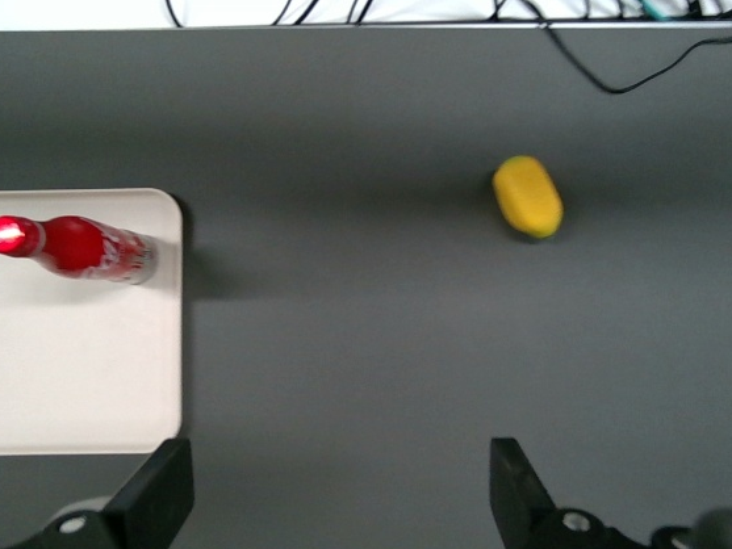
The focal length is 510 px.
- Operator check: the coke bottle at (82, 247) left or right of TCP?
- Left.
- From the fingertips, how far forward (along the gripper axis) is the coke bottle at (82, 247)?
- 25.0 centimetres.
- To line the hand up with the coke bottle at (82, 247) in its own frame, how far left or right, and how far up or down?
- 21.8 centimetres to the left, 4.2 centimetres up.
